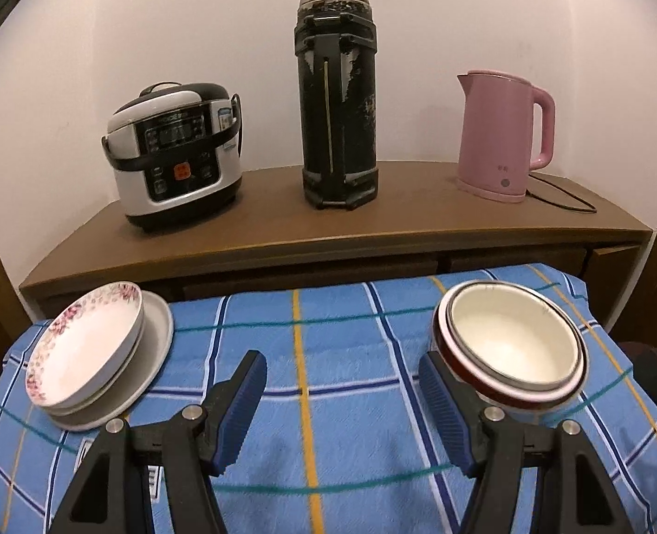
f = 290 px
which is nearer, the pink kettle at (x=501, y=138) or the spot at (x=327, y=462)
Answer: the spot at (x=327, y=462)
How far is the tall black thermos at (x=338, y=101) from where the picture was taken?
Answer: 30.1 centimeters
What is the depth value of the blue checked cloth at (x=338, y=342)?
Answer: 24.4 centimeters
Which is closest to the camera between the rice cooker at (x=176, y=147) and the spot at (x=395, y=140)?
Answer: the rice cooker at (x=176, y=147)
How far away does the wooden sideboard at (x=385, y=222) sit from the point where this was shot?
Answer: 34.8 centimeters
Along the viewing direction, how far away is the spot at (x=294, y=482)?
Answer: 14.3 centimeters
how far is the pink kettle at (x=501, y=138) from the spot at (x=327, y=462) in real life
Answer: 50.3 centimeters
